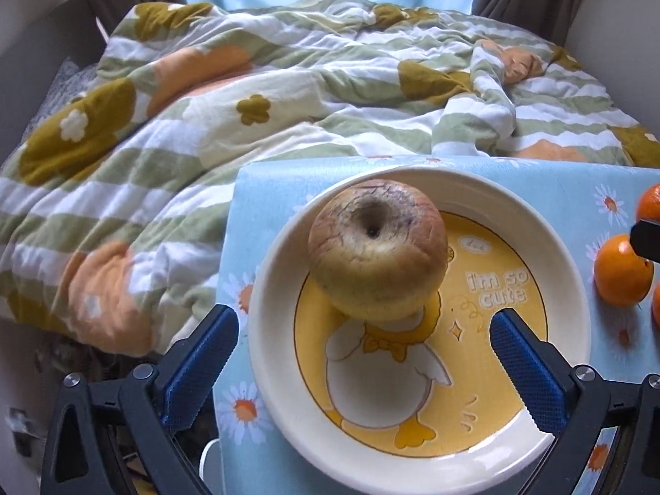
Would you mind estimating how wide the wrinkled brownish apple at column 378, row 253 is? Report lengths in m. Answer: Around 0.068 meters, I'd say.
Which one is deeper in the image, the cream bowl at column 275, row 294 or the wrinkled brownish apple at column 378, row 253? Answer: I'd go with the cream bowl.
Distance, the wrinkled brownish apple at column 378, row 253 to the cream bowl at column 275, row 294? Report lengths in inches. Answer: Best guess: 2.7 inches.
